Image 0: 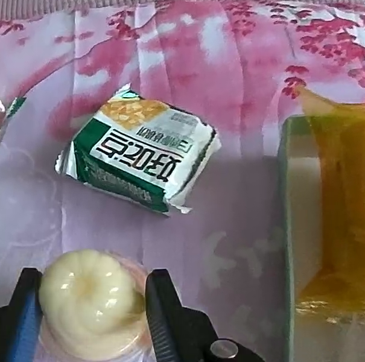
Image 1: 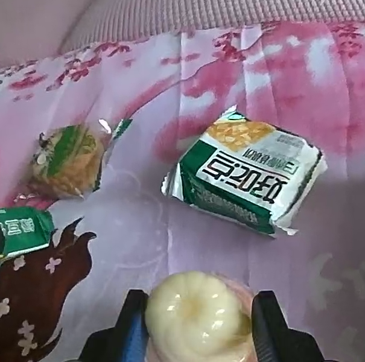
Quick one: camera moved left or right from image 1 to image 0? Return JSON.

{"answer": "right"}

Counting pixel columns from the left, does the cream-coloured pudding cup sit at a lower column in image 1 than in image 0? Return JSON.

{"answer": "no"}

